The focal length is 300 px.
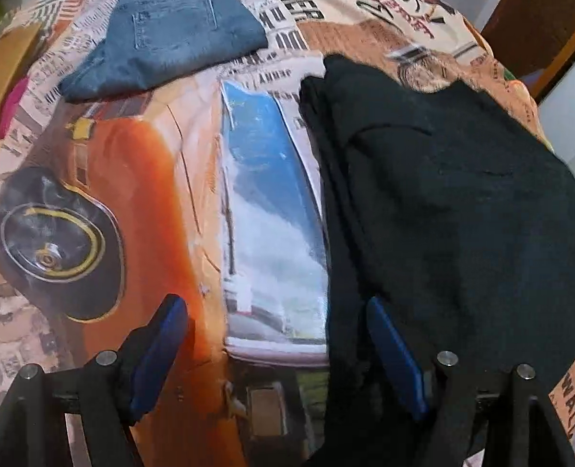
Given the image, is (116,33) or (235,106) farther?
(116,33)

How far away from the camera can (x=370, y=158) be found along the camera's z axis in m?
0.146

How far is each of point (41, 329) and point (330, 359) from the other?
0.203 m

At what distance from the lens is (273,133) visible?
0.199 metres

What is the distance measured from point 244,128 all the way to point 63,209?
6.68 inches

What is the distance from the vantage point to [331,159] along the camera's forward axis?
0.166 m

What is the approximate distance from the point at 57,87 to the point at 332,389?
0.381m

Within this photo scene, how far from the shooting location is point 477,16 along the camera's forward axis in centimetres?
147.6

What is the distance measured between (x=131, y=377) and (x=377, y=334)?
0.080 metres

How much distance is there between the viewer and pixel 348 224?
14.2 cm

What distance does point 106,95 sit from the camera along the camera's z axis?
261 millimetres

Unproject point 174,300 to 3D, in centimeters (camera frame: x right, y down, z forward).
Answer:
(-4.2, 2.6, 10.4)

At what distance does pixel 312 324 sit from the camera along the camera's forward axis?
13.0 cm

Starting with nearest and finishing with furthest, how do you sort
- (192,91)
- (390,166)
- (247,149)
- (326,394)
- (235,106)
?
(326,394) → (390,166) → (247,149) → (235,106) → (192,91)

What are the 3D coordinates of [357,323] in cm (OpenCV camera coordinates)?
(3.0, 3.9, 12.1)

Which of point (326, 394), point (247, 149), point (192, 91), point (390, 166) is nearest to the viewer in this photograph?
point (326, 394)

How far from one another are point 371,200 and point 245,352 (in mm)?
93

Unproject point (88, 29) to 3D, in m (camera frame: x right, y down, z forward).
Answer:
(-0.329, -0.337, 0.316)

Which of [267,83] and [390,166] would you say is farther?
[267,83]

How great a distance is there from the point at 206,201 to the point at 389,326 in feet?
0.424

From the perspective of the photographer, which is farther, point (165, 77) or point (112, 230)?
point (165, 77)

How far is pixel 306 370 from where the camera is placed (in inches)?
4.66

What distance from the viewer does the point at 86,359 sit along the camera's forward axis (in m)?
0.155
